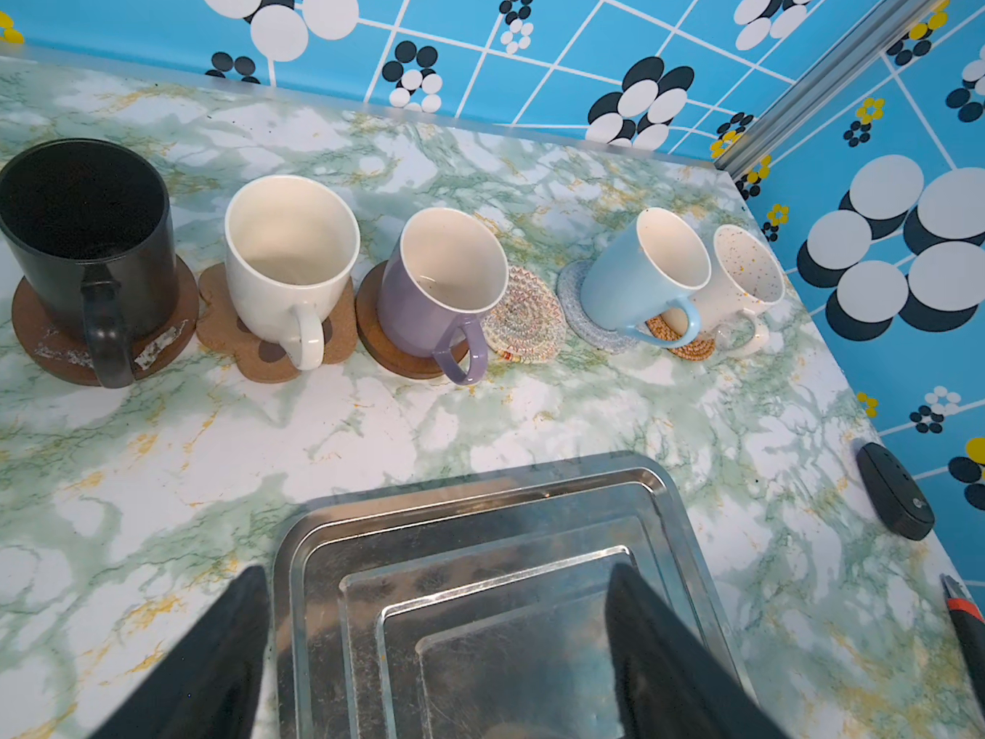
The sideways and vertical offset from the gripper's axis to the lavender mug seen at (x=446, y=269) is 2cm right and 7cm down.
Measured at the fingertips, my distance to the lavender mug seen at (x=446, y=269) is 34cm.
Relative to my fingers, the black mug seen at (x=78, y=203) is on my left.
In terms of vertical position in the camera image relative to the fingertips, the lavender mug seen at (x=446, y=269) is further up.
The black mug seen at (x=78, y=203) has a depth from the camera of 31cm.
